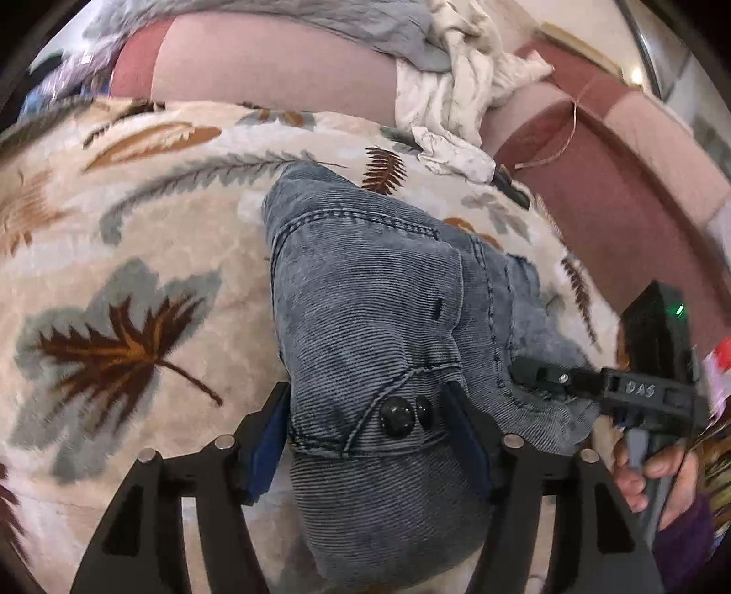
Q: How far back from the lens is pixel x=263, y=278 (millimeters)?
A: It's about 169 millimeters away.
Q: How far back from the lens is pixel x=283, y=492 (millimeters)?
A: It's about 107 millimeters away.
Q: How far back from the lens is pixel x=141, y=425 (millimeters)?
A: It's about 94 millimeters away.
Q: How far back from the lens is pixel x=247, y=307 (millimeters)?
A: It's about 154 millimeters away.
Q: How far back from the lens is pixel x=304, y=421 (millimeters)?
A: It's about 92 millimeters away.
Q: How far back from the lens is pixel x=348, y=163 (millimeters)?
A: It's about 301 millimeters away.
